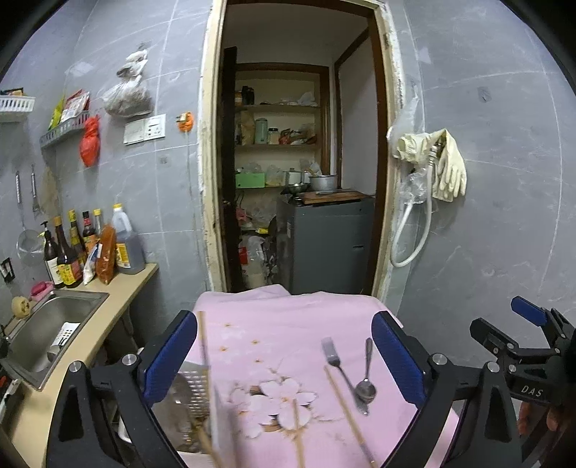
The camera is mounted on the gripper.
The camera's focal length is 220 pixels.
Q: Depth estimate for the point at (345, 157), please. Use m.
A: Approx. 1.614 m
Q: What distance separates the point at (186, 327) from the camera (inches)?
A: Approx. 3.7 in
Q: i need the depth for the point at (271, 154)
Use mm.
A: Approx. 1912 mm
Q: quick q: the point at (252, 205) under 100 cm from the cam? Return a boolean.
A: False
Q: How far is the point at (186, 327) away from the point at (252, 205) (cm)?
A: Approx. 201.9 cm
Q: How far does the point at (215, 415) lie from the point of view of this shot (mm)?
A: Approx. 163 mm
